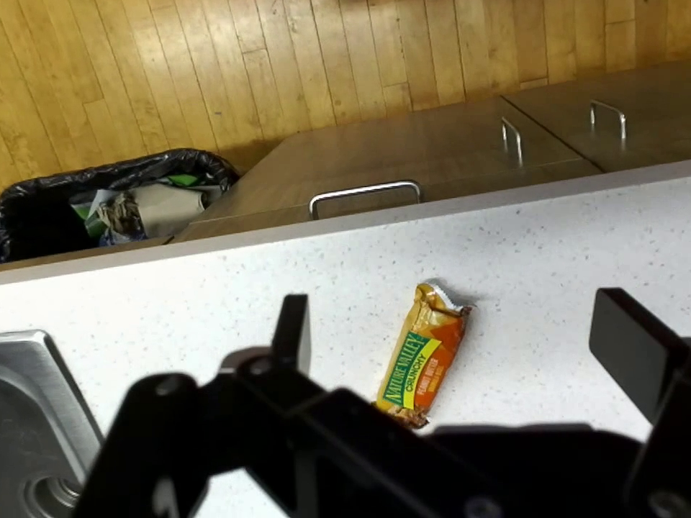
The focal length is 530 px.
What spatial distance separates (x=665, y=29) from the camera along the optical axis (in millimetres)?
1044

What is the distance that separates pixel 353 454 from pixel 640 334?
3.41 inches

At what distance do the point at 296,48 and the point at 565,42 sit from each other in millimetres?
563

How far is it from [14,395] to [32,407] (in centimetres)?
2.0

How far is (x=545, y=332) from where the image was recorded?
38.4 cm

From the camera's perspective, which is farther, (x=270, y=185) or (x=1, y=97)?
(x=1, y=97)

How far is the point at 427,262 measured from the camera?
371 mm

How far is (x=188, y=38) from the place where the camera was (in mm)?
1153

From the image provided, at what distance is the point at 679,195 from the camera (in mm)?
334

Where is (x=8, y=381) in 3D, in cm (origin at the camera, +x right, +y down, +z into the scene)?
(-29.5, 10.7, 46.5)

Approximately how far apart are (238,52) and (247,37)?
3.9 cm

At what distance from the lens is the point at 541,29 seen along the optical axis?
1069 mm

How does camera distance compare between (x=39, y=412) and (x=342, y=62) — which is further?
(x=342, y=62)

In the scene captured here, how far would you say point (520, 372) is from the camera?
400 mm

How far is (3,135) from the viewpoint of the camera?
1.293 meters

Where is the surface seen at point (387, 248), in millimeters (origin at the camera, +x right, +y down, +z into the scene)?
(30, -7, 371)

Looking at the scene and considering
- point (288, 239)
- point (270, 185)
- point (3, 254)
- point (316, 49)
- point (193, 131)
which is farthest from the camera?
point (193, 131)

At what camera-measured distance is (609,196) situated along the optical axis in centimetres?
34.0

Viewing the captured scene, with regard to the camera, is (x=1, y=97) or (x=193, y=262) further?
(x=1, y=97)

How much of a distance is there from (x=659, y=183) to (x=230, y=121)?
1.037m

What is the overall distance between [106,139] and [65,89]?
139 mm

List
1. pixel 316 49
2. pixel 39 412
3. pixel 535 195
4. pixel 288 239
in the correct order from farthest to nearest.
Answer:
pixel 316 49
pixel 39 412
pixel 288 239
pixel 535 195

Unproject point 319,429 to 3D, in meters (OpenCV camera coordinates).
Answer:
(-0.004, 0.029, 0.088)
